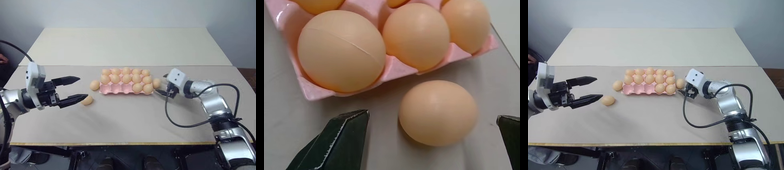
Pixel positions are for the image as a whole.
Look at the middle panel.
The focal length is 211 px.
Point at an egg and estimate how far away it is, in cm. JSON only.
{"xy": [438, 112], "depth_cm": 10.4}
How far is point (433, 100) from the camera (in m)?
0.11
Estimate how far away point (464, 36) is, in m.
0.13
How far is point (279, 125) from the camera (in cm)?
10.1
